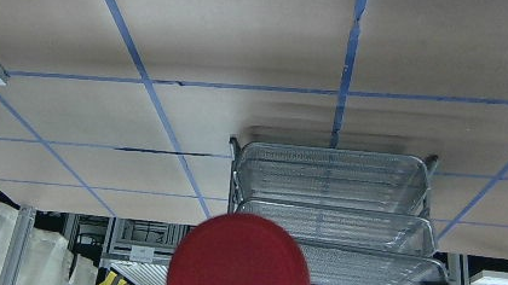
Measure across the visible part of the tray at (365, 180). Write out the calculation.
Real size ~ 27.1 cm
Edge pixels: (235, 170), (427, 185)
Size in pixels = sqrt((427 - 235)**2 + (185 - 170)**2) = 193 px
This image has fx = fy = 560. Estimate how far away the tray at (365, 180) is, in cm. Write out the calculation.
Distance = focal length * real size / size in pixels = 560 * 27.1 / 193 = 78.6 cm
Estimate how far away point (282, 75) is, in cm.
64.0
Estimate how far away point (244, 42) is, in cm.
59.1
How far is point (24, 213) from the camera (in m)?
1.435
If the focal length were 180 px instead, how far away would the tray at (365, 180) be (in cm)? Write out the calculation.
Distance = focal length * real size / size in pixels = 180 * 27.1 / 193 = 25.3 cm
